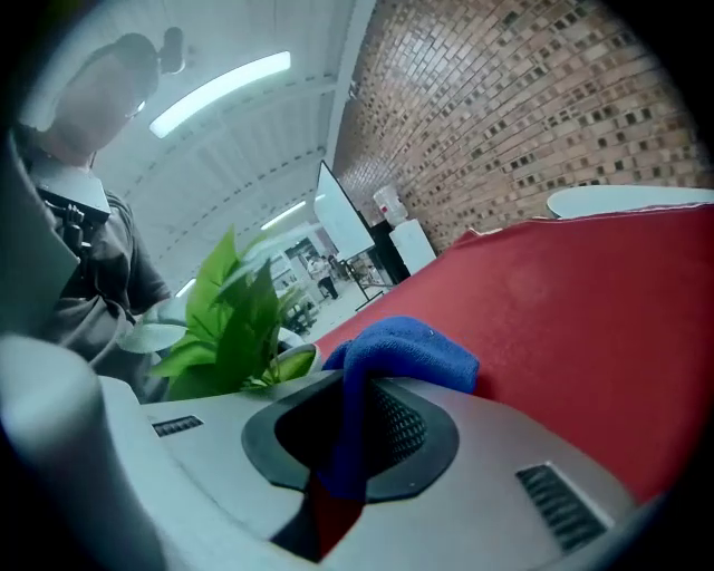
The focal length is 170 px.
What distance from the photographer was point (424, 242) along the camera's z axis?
2.410m

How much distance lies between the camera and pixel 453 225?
197.2cm

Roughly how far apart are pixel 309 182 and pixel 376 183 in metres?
3.523

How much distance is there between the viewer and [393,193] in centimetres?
236.1

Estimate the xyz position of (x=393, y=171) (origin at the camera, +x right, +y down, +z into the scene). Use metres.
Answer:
(0.594, -1.836, 2.281)

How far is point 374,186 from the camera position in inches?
117.70

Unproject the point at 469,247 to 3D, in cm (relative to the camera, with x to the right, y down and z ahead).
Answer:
(34.4, -12.6, 44.5)

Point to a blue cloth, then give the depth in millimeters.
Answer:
(392, 350), 99 millimeters

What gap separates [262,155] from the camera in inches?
113.78

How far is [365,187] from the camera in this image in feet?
10.822

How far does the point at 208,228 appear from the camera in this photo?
380.7cm

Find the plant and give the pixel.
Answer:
[229, 322]

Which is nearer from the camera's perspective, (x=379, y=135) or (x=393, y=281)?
(x=379, y=135)

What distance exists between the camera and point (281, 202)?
5428 millimetres

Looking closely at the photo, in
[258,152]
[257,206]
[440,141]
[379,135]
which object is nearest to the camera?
[440,141]

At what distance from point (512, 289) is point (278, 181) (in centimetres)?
524.7

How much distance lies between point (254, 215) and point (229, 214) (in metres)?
1.137

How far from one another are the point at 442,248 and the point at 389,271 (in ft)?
3.876

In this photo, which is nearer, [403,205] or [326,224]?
[403,205]
